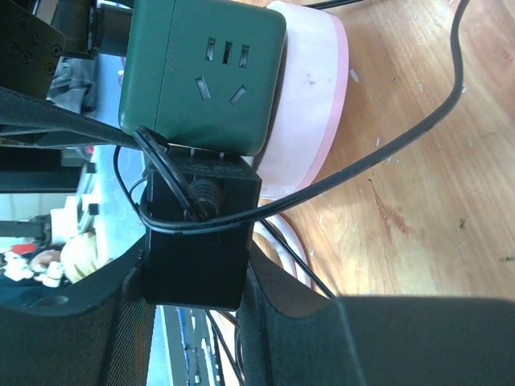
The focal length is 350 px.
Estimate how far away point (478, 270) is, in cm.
12.7
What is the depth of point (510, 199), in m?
0.118
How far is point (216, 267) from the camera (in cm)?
10.0
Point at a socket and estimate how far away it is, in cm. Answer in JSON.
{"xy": [205, 43], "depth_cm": 12.4}
